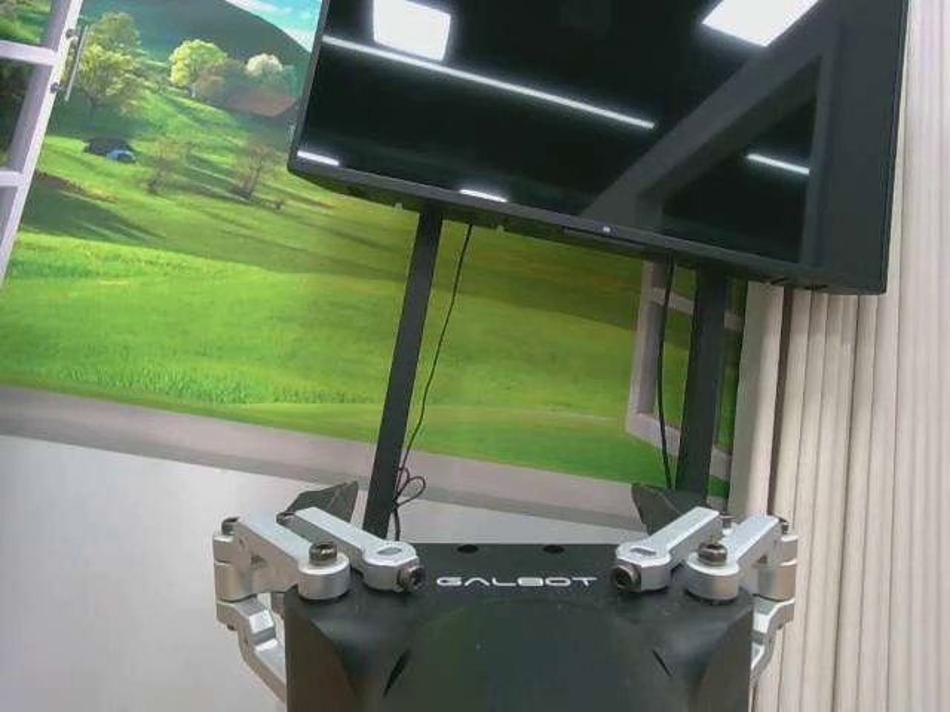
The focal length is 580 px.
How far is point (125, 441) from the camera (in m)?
1.019
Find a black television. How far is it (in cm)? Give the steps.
Location: (717, 134)
Opposite edges: (304, 101), (895, 147)
Apparent size = sqrt((895 - 304)^2 + (147 - 101)^2) = 593 px
Real size ≈ 95.9 cm
Depth = focal length * real size / apparent size = 580 * 95.9 / 593 = 93.8 cm
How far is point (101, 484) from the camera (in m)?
1.007
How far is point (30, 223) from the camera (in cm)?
105.0
